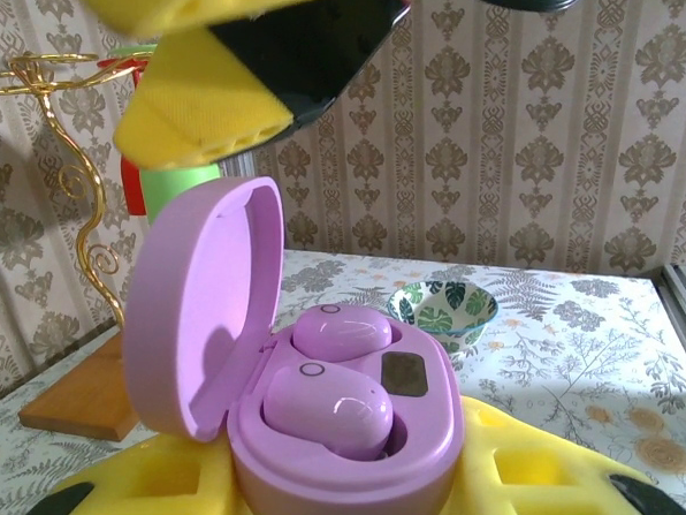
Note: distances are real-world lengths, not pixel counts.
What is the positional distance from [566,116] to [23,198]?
727 mm

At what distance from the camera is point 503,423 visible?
0.076 metres

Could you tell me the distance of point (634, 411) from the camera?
0.409 meters

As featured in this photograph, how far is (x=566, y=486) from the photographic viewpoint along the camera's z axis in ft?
0.192

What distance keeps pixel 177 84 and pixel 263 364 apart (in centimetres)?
11.8

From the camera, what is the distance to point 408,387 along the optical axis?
7.8 centimetres

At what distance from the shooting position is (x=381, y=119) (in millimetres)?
753

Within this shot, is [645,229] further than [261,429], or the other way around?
[645,229]

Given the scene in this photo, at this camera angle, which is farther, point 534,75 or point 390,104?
point 390,104

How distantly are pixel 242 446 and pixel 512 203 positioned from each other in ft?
2.385

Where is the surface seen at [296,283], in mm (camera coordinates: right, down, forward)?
(-74, 42, 715)

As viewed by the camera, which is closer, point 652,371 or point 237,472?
point 237,472

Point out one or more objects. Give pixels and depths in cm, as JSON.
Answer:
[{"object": "leaf-patterned bowl", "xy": [443, 310], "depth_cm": 55.6}, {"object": "lilac charging case", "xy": [345, 464], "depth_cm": 6.1}, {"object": "floral table", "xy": [568, 357], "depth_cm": 49.0}]

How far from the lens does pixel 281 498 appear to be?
2.37 inches

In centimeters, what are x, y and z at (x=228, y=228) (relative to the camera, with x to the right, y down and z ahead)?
(-2.3, -0.6, 9.1)

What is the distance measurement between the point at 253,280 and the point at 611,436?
1.339 ft

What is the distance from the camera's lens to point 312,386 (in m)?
0.069

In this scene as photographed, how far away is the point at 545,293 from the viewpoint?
62.4cm
